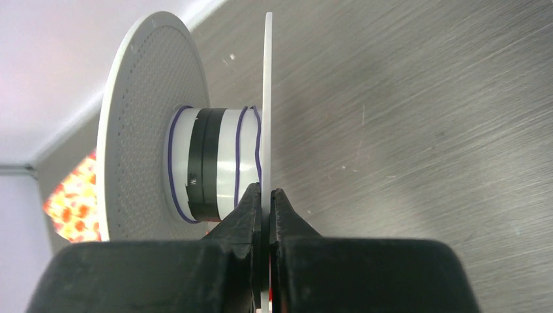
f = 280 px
| depth reading for the point at (118, 57) | 11.8 centimetres |
| pixel of the spool | (150, 124) |
| depth at the point at (340, 96) | 42.3 centimetres |
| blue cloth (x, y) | not found |
